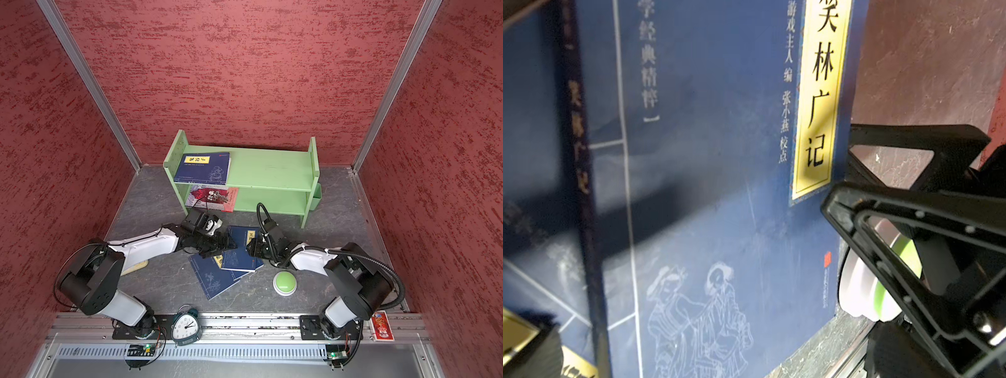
The gripper-frame move from the fingertips to the top book at (711, 112) is 0.3 cm left, 4.8 cm up and 4.1 cm forward.
